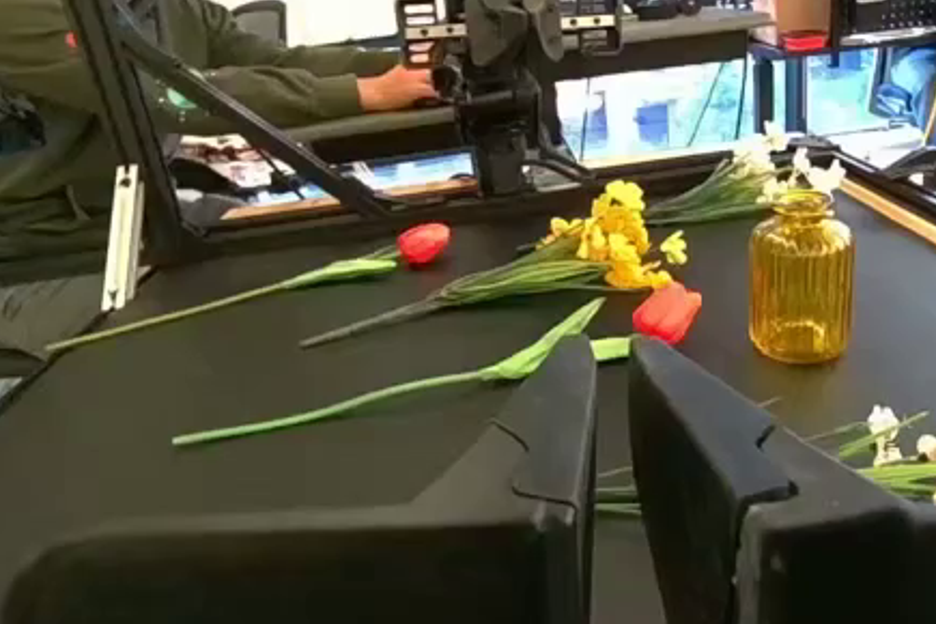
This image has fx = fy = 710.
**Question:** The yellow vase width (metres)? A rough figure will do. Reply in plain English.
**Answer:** Just about 0.06m.

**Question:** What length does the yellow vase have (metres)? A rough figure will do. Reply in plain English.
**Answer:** close to 0.10m

